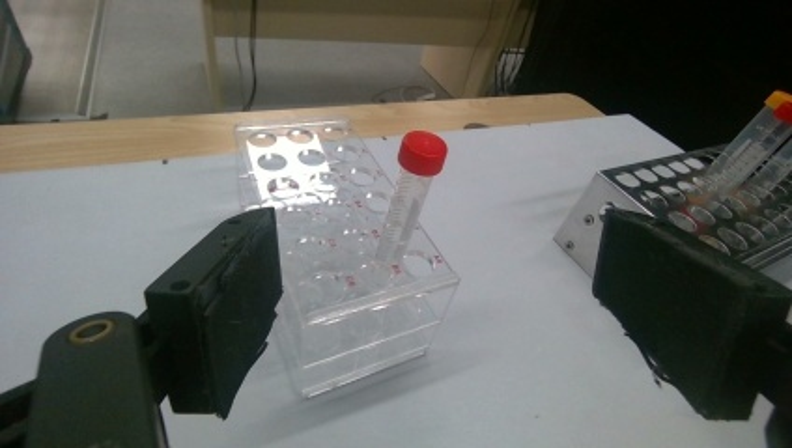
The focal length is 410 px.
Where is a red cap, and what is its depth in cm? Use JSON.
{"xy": [424, 150], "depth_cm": 17.5}
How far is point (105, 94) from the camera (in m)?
1.544
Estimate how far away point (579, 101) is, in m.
0.635
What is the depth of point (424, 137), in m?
0.181
